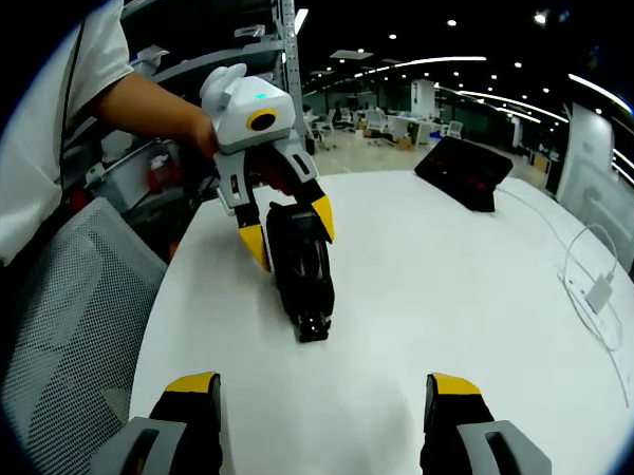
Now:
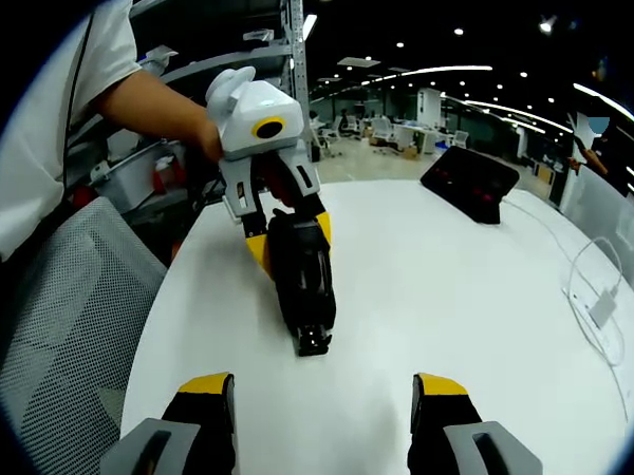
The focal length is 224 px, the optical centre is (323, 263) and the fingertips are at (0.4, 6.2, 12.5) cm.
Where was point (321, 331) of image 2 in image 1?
[320, 318]
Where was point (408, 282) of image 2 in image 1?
[404, 270]
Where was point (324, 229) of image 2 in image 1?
[322, 217]
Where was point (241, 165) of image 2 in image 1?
[235, 158]
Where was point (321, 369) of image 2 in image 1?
[322, 355]
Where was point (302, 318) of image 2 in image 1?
[302, 304]
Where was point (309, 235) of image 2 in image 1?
[307, 225]
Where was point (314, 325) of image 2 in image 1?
[314, 312]
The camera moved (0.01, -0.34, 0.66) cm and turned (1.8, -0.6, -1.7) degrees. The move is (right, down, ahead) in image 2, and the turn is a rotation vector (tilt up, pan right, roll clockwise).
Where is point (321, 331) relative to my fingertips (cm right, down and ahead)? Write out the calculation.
In image 1: (320, 318)
Lens distortion: small
Corrected for the turn = (320, 318) rotated by (-1.8, 0.6, 1.7) degrees = (321, 325)
Parallax in y = 325 − 331 = -6 px, too small to triangulate
Depth by eye ≈ 17.7 cm
Right of the camera ≈ -0.2 cm
Down from the camera ≈ 5.6 cm
From the fingertips = (right, down, depth) − fingertips = (-0.2, 5.6, 17.7) − (0.4, 6.2, 12.5) = (-0.6, -0.6, 5.2) cm
Would the fingertips close on that exact spot? no
